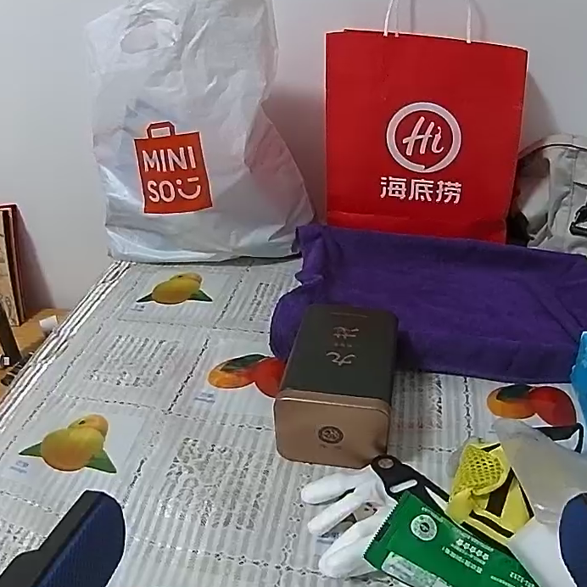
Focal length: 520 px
If you covered the left half of this photo with your hand, would most of the green wipes pack still be visible?
yes

Suppose someone pokes the white MINISO bag at pixel (183,132) so it slides right in the picture; does it go away from the centre or toward the centre of the frame?
toward the centre

